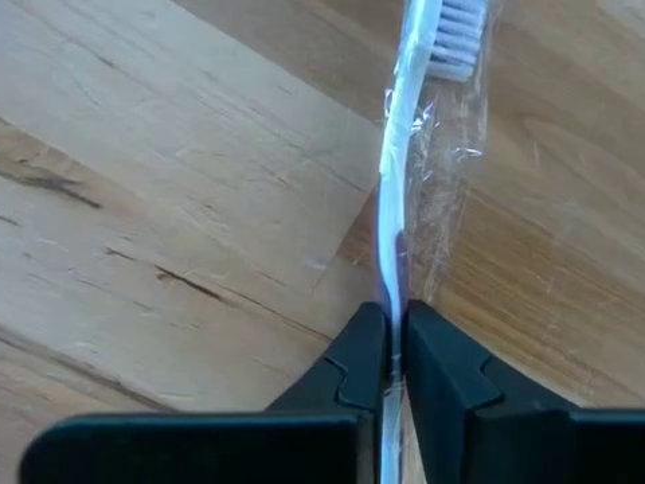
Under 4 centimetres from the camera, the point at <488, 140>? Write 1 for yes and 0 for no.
0
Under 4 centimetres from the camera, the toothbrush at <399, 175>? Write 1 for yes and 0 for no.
0
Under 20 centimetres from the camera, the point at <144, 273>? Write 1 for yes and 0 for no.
1
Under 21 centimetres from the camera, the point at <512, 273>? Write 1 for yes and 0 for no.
1
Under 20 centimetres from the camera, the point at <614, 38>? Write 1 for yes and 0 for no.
1
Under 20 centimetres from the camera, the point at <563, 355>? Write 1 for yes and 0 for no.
1
